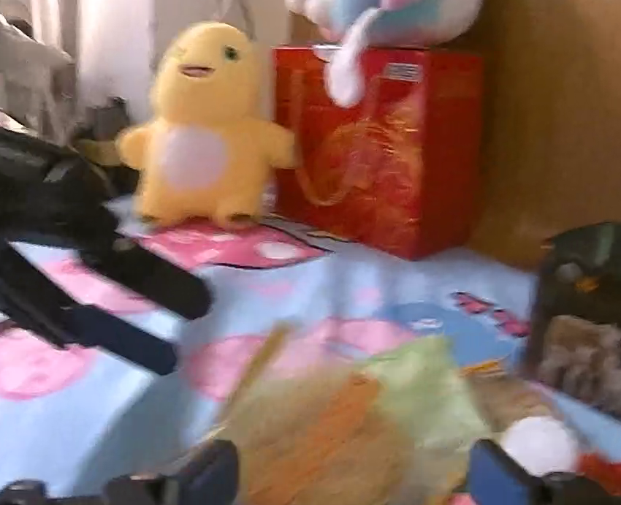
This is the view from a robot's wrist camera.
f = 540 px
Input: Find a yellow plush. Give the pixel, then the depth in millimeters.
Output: (202, 123), 522 mm
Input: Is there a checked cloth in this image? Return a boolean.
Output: false
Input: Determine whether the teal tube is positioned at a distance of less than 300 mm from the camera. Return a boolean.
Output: not visible
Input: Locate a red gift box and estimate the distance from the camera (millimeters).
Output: (381, 145), 492 mm
